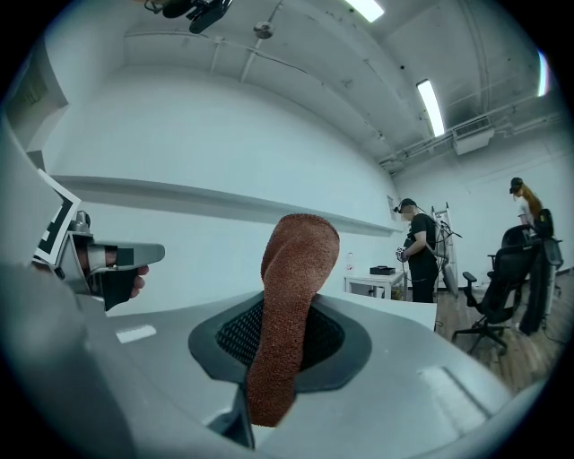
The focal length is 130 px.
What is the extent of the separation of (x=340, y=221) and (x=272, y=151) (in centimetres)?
117.3

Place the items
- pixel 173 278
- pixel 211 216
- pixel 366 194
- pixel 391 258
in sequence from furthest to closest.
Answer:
pixel 391 258 > pixel 366 194 > pixel 211 216 > pixel 173 278

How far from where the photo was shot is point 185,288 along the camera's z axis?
2.418ft

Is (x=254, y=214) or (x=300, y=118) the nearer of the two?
(x=254, y=214)

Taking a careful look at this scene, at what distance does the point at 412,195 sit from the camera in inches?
103.71

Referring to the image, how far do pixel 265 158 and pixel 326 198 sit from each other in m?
0.730

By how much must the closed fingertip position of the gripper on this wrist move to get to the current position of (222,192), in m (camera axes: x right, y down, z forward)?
(-0.440, -0.294, 0.773)

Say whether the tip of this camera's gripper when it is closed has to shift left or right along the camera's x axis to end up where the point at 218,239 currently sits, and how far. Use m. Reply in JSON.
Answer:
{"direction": "left", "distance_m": 0.494}

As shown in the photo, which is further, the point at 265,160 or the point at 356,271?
the point at 356,271

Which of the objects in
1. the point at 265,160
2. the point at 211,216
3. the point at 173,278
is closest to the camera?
the point at 173,278

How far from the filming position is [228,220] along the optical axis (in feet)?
3.267

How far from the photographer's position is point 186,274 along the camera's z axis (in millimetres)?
760

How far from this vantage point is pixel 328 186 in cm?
146.2

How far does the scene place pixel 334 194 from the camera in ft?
4.890

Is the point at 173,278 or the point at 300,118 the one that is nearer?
the point at 173,278

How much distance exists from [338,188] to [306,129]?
2.877 ft

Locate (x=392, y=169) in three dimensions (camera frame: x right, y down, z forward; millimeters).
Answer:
(2728, -1473, 2834)

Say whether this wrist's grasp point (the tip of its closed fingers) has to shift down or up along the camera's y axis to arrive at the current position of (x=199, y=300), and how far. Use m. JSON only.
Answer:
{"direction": "down", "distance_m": 0.451}

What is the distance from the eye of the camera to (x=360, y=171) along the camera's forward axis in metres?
2.025

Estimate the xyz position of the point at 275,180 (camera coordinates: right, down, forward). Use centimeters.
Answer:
(-9.5, -39.4, 111.8)

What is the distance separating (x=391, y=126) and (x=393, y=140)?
40.4 centimetres

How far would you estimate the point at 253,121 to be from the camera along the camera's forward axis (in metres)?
1.138

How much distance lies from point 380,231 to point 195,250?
9.253ft

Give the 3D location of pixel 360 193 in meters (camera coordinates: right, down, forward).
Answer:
(1.106, -0.501, 1.847)

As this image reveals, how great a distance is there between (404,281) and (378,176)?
2109mm

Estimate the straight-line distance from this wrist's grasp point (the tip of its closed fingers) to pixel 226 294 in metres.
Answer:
0.974

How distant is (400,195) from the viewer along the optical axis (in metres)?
2.881
